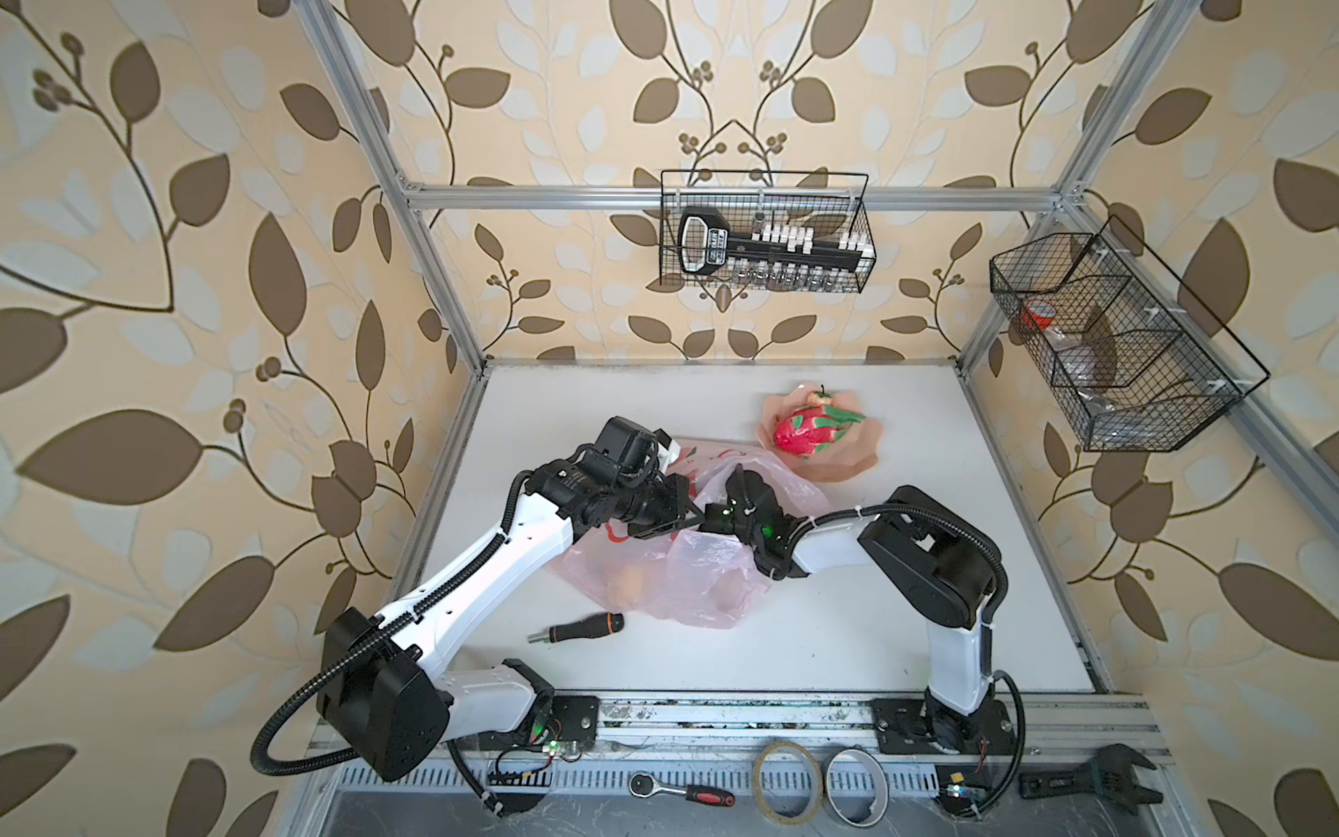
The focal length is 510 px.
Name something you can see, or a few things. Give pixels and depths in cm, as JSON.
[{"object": "black adjustable wrench", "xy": [1107, 775], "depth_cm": 70.7}, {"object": "red-capped plastic bottle", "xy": [1085, 340], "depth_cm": 84.0}, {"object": "red-handled ratchet wrench", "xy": [641, 785], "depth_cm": 69.5}, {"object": "grey tape roll", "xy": [883, 785], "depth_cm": 71.0}, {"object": "black orange screwdriver", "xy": [608, 623], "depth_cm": 81.9}, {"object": "black socket set holder", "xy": [708, 243], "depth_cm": 85.6}]
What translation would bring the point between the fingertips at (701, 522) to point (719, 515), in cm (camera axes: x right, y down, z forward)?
2.9, 0.0, 5.1
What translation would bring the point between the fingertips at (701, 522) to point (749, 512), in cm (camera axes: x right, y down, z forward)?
6.6, -2.1, -3.6
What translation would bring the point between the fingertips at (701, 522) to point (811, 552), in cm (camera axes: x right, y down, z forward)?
14.3, 2.4, -7.7
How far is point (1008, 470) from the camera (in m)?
1.093
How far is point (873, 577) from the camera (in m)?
0.549
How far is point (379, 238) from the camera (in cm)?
90.6
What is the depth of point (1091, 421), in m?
0.646
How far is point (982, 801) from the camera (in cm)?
69.8
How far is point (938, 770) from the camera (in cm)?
72.1
